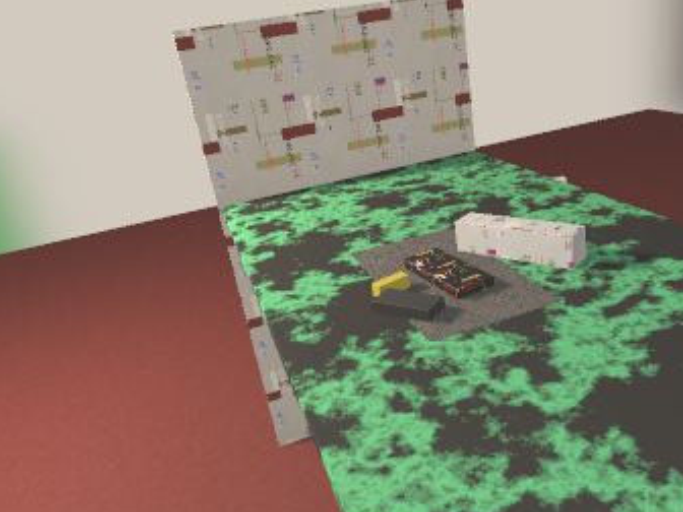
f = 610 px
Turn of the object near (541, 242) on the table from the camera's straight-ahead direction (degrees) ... 43
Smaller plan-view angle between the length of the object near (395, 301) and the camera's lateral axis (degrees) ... 37
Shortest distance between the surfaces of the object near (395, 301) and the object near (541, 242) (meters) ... 0.227
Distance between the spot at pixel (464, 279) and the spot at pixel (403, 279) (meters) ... 0.117
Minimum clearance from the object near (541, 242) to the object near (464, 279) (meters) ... 0.046
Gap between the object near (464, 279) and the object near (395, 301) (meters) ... 0.036
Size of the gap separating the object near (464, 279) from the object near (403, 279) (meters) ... 0.037
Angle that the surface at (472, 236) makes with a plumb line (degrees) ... 0
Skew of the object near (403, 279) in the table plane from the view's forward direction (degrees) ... 63
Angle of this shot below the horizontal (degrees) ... 21
